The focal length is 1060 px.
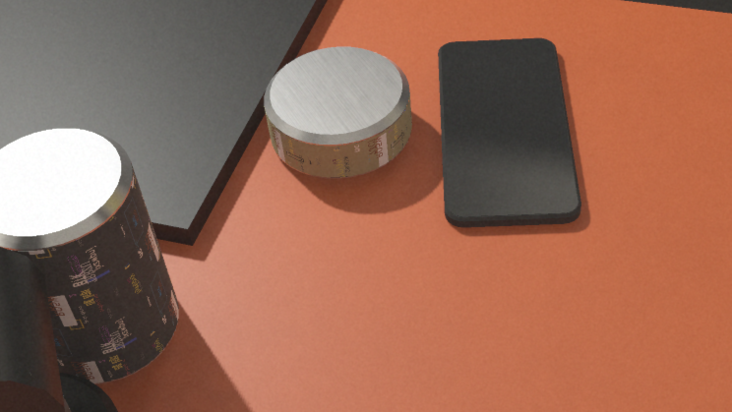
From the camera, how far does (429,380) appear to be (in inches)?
20.27

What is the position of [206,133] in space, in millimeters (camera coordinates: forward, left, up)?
(643, 97, 44)

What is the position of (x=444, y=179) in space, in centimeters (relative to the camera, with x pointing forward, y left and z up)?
(59.6, -4.4, 1.5)

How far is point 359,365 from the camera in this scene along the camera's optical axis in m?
0.52

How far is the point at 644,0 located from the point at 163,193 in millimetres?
633

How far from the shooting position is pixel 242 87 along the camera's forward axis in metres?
0.67

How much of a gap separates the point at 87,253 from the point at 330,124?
0.18 metres

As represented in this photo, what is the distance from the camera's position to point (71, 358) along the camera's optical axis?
508 millimetres

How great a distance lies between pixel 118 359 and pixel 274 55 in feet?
0.83

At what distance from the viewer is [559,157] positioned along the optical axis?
59.9 cm

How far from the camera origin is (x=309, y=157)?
599mm

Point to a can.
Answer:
(81, 247)

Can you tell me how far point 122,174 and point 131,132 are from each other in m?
0.18

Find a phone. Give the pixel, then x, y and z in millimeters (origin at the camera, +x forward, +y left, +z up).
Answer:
[505, 135], at (615, -81, 41)

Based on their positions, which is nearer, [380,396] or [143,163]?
[380,396]

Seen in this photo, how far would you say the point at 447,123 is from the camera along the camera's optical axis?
0.62m

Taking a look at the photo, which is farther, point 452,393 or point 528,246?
point 528,246

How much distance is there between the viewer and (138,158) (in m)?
0.63

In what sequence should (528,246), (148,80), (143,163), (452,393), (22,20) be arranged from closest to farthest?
(452,393) < (528,246) < (143,163) < (148,80) < (22,20)
